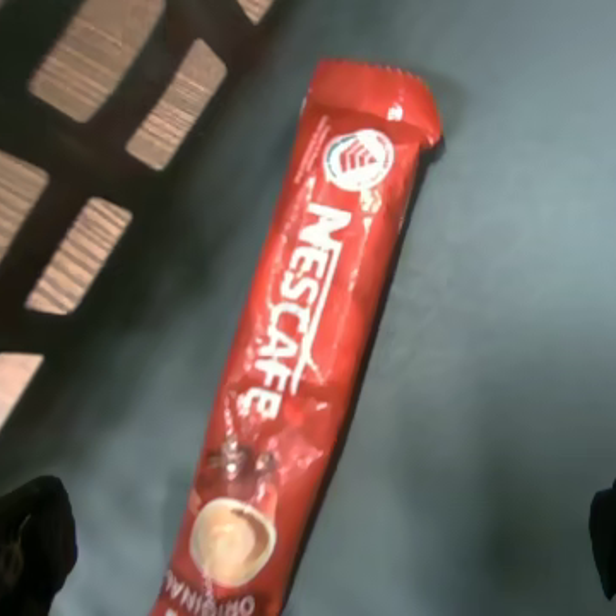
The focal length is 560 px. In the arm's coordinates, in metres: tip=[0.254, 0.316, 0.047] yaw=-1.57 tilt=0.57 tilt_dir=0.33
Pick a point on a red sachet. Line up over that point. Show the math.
Red sachet: pixel (368, 122)
Where the gripper would land: (364, 470)
Error right in the picture ≈ 0.003 m
Error up in the picture ≈ 0.073 m
Picture right, in the arm's axes = (cos(yaw), sin(yaw)) = (cos(-1.57), sin(-1.57)) = (0.001, -1.000)
Picture up, in the arm's axes = (-sin(yaw), cos(yaw)) = (1.000, 0.001)
Move = error right × picture right + error up × picture up = 0.003 × (0.001, -1.000) + 0.073 × (1.000, 0.001) = (0.073, -0.003) m
Goal = tip + move = (0.254, 0.316) + (0.073, -0.003) = (0.327, 0.313) m
Length of the move = √(0.073² + (-0.003)²) = 0.073 m
Lined up to begin with (within 0.02 m)? 0.073 ≥ 0.02, so no
